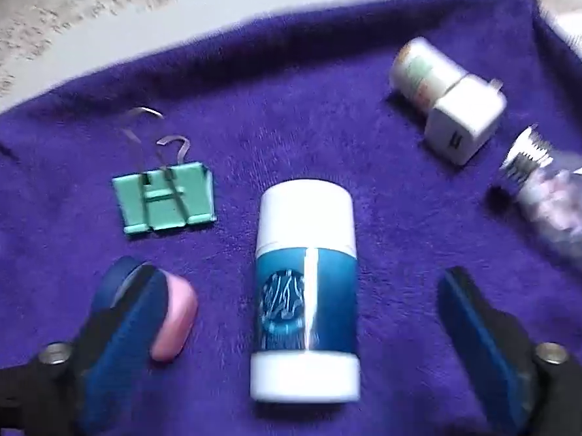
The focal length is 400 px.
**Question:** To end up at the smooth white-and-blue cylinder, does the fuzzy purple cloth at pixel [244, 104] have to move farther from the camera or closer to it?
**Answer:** Closer.

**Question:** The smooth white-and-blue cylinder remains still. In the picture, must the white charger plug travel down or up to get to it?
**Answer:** Down.

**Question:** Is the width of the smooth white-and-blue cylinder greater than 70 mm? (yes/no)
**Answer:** No.

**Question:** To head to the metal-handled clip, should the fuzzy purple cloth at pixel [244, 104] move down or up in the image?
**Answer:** Down.

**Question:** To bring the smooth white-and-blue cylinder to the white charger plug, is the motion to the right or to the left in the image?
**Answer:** Right.

